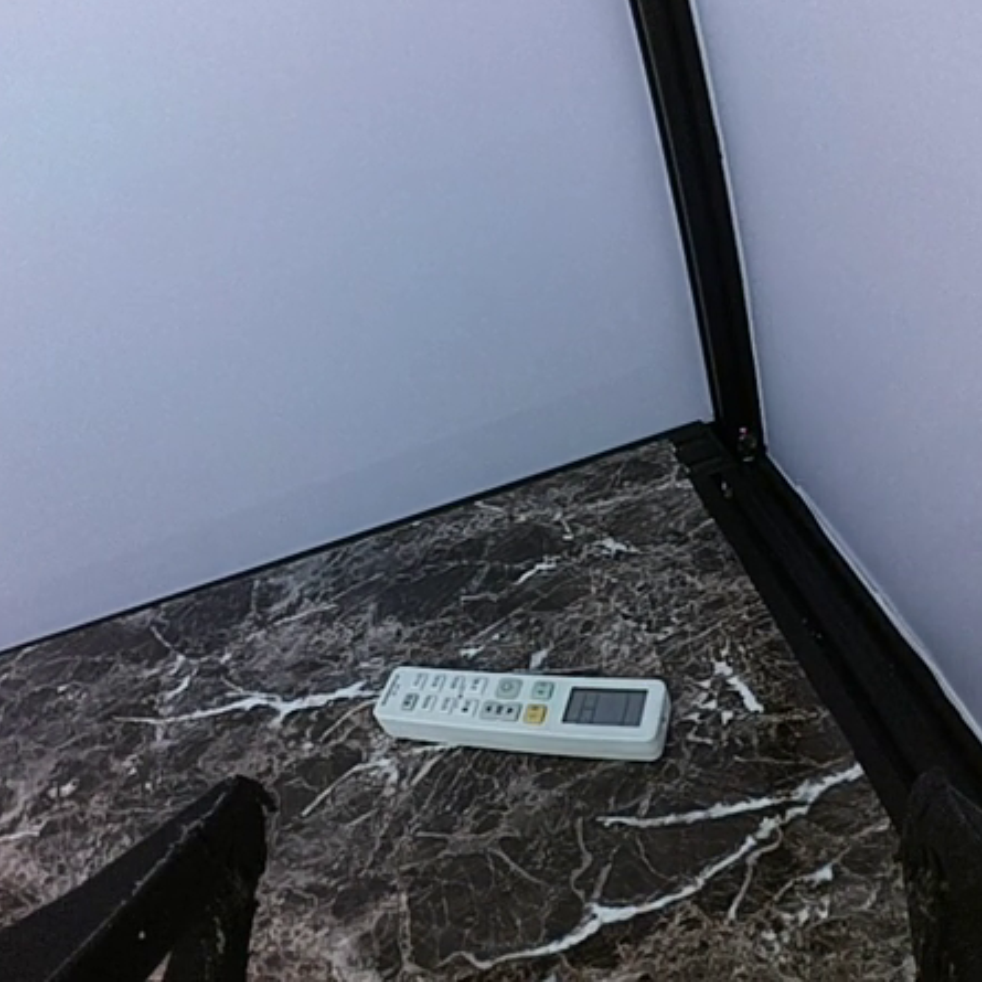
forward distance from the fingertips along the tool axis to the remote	19.6 cm.
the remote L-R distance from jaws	Left by 2.2 cm.
